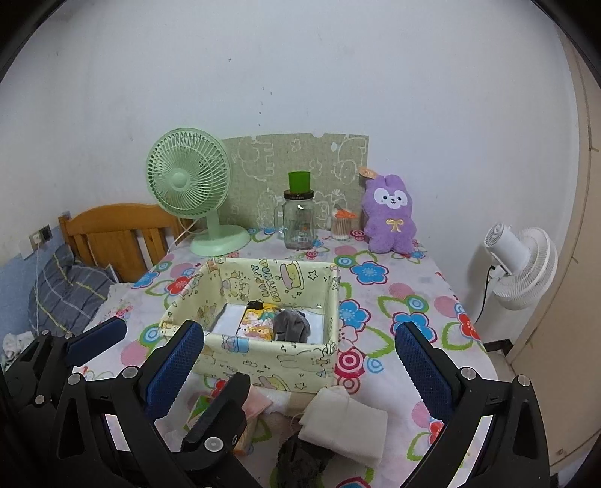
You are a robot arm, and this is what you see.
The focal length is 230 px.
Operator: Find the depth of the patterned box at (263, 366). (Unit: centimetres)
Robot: Approximately 22.1 cm.
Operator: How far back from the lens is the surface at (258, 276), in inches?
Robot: Approximately 13.5 in.
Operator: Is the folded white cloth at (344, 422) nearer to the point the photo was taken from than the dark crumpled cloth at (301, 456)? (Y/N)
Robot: N.
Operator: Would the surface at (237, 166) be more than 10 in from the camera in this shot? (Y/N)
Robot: Y.
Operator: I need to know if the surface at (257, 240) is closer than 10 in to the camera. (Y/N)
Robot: N.
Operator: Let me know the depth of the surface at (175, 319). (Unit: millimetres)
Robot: Approximately 244 mm.
